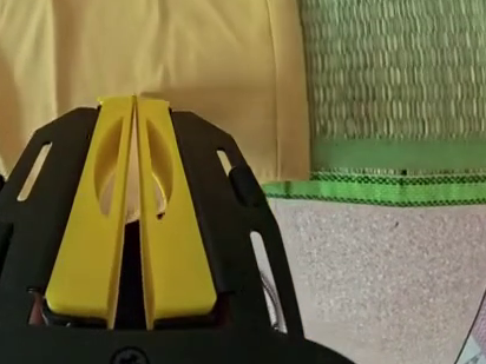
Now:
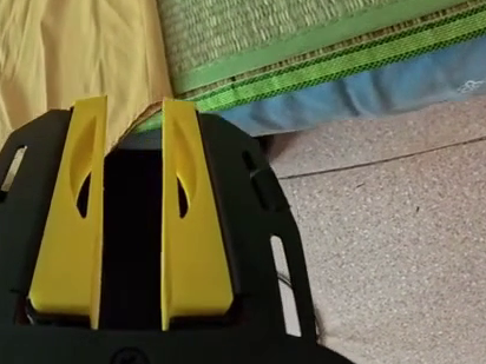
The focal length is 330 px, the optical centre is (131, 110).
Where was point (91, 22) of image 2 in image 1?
[152, 1]
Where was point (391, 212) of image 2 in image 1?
[369, 222]
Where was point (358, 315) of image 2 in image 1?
[318, 310]
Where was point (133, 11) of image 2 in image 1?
[247, 10]
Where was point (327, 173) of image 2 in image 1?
hidden
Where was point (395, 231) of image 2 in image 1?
[369, 241]
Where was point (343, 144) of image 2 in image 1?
hidden
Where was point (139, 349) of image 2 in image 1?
on the gripper
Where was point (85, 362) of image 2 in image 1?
on the gripper
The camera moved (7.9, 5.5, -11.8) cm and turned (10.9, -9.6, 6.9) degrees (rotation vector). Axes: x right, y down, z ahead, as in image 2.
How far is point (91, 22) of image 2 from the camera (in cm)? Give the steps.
Same point in image 1: (152, 1)
Lens distortion: small
With the camera's turn undone = (152, 1) rotated by (-10.9, 9.6, -6.9) degrees = (197, 61)
Parallax in x = 197 - 91 = 106 px
Pixels from centre = 197 - 131 = 66 px
Depth = (focal length × move right - pixels from centre × move ahead) / parallax = (330 × 7.9 - 66 × (-11.8)) / 106 = (2607 - (-778.8)) / 106 = 3385.8 / 106 = 31.9 cm
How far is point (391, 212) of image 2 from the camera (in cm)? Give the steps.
Same point in image 1: (369, 222)
Lens distortion: too large to triangulate
Estimated depth ≈ 54.9 cm
